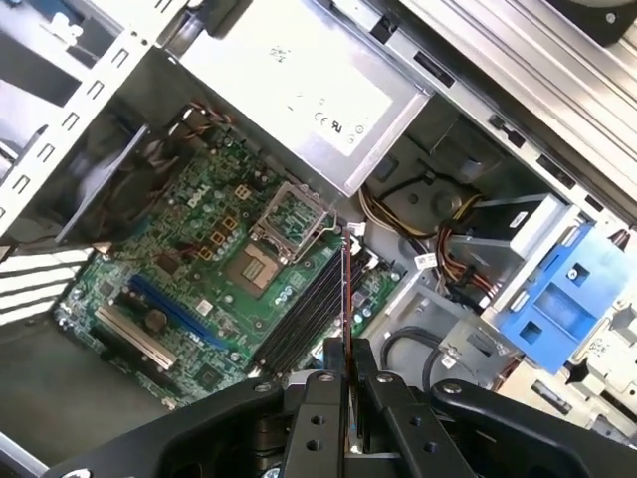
Who's closer to the camera, the spot at (x=290, y=234) or the spot at (x=360, y=119)? The spot at (x=360, y=119)
What's the length of the vector from the spot at (x=193, y=301) to the spot at (x=81, y=168) in centimeters? 17.9 centimeters
I'm checking: the spot at (x=607, y=42) further than 13 centimeters from the camera? Yes
